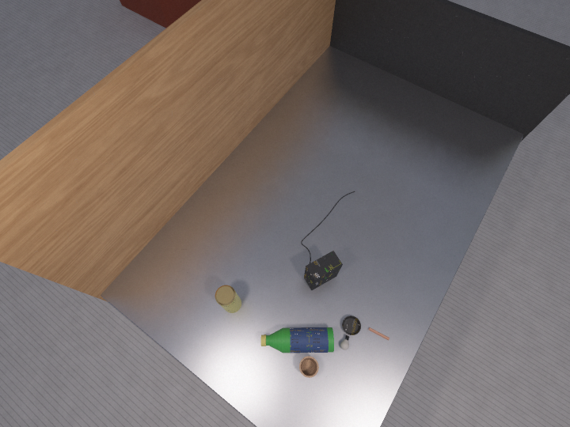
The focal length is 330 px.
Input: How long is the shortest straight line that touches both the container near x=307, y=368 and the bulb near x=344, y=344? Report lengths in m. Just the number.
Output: 0.08
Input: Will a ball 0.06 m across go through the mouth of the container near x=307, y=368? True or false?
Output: false
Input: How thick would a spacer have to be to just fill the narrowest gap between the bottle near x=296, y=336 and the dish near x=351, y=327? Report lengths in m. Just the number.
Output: 0.03
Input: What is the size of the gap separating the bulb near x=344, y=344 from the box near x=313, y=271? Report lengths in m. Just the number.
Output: 0.15
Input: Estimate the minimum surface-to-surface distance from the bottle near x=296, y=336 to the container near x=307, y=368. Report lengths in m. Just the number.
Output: 0.01
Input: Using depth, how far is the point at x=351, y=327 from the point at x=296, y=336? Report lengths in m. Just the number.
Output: 0.17
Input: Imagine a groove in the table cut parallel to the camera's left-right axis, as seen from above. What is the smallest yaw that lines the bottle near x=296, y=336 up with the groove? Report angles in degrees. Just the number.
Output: 1
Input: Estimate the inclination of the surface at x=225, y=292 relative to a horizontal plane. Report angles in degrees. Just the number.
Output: 0
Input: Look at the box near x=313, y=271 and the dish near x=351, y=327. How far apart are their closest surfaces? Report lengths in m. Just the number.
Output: 0.11
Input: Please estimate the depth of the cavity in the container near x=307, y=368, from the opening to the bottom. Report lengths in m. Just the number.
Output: 0.04
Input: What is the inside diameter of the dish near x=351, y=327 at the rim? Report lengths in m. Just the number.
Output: 0.05
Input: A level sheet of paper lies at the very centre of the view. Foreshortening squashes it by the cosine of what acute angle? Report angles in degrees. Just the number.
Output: 25
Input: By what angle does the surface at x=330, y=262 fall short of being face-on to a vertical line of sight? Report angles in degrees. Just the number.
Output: 0
